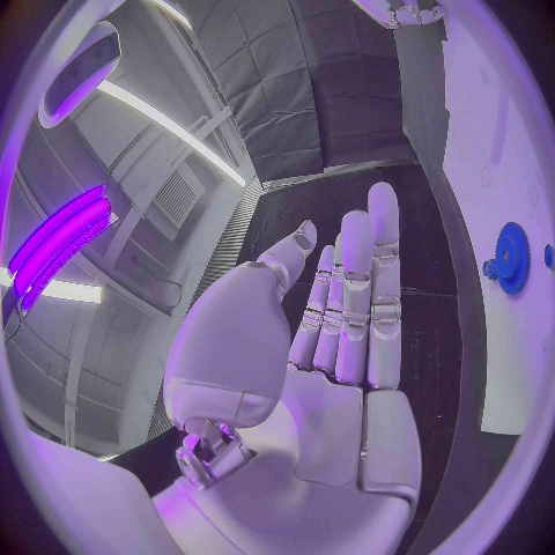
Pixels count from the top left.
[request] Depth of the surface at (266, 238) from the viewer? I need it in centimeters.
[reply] 109.2 cm
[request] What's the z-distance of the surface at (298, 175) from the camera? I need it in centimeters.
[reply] 125.8 cm
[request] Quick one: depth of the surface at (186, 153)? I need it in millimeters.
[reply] 1449 mm
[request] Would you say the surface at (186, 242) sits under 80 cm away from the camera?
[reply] no
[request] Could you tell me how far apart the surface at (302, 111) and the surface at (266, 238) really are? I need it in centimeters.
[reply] 81.6 cm
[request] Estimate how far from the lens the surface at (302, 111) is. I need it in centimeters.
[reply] 89.1 cm
